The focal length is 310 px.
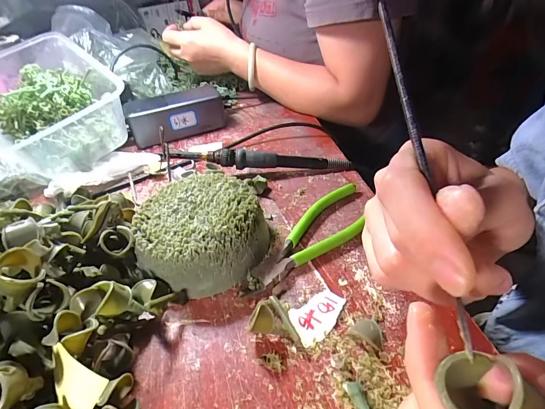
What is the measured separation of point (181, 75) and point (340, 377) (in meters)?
0.572

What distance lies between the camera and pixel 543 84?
5.357ft

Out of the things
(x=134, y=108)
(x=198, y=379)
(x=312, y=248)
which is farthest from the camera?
(x=134, y=108)

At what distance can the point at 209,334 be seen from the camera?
0.216 meters

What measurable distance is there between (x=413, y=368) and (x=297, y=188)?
0.816 ft

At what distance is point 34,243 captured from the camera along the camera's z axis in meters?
0.208

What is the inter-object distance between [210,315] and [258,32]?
1.458ft

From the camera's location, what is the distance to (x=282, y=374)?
19.1 centimetres

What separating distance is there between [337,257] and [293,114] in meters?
0.291

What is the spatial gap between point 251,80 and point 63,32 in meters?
0.310

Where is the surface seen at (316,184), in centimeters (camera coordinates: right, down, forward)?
(4.8, -2.1, 34.2)

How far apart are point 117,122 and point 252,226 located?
0.244 meters

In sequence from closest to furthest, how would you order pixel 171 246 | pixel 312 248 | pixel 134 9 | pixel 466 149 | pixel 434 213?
pixel 434 213
pixel 171 246
pixel 312 248
pixel 134 9
pixel 466 149

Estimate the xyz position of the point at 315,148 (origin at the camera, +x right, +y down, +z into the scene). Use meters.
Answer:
(0.056, -0.073, 0.407)

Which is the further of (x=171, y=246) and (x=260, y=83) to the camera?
(x=260, y=83)

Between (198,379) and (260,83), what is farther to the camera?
(260,83)

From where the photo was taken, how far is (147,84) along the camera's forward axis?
529 mm

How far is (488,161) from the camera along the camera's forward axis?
159.3 centimetres

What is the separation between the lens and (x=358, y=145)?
61.1 cm

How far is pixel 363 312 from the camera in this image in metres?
0.218

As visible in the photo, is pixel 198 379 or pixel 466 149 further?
pixel 466 149

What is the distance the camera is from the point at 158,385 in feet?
0.628

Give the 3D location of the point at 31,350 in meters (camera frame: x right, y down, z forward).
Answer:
(-0.140, 0.085, 0.183)
